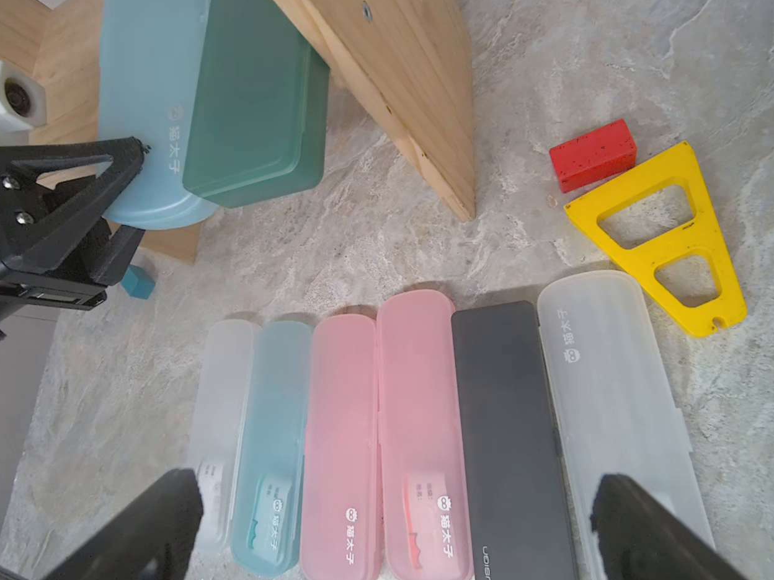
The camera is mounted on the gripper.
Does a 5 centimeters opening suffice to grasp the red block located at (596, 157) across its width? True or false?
True.

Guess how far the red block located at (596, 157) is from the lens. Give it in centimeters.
33.2 centimeters.

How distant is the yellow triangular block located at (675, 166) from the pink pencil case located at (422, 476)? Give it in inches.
11.9 inches.

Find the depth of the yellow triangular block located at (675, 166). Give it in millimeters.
318 millimeters.

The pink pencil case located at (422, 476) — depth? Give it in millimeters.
343 millimeters.

